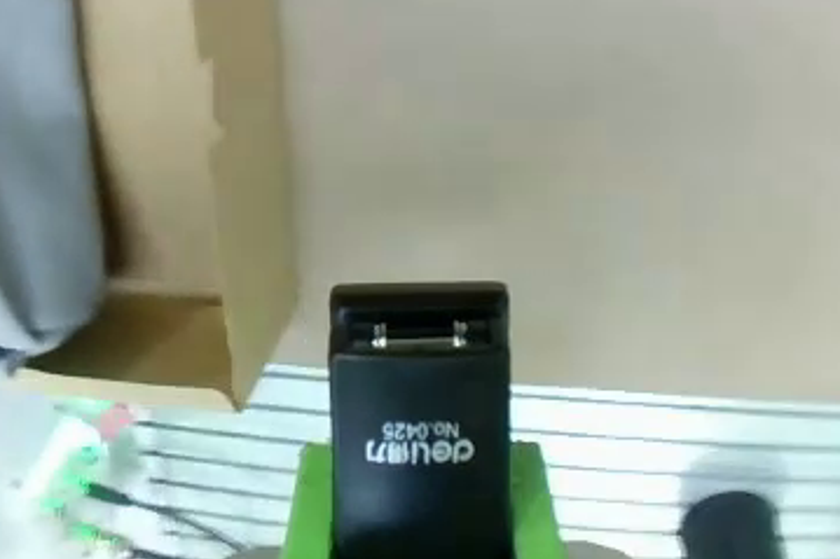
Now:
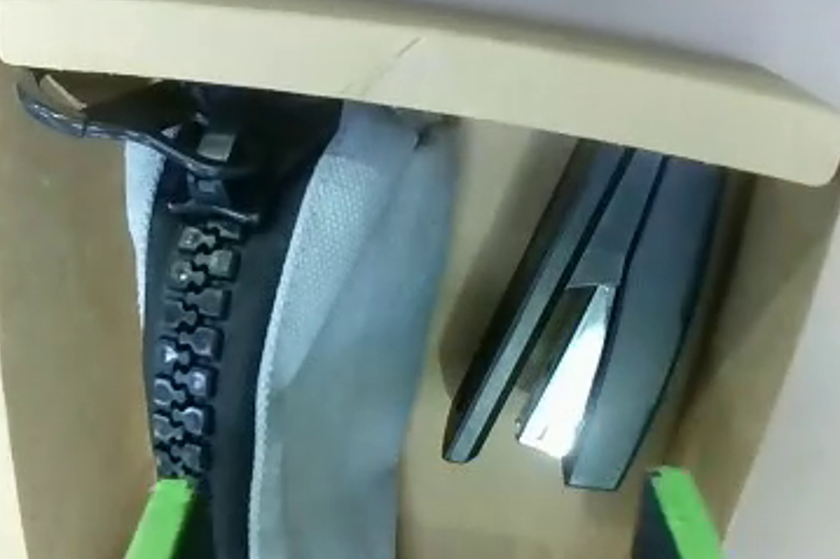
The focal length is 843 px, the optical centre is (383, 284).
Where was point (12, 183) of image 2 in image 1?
out of view
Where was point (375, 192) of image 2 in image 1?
out of view
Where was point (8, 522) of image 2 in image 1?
out of view
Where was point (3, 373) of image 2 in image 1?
out of view
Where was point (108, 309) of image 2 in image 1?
out of view
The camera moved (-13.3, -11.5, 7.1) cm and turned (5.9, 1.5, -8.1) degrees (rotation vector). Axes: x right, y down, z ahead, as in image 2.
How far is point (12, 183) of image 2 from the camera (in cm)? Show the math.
Same point in image 1: out of view, so can't triangulate
Depth: about 19.9 cm
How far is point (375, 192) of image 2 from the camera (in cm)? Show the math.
Same point in image 1: out of view, so can't triangulate
Depth: about 17.7 cm
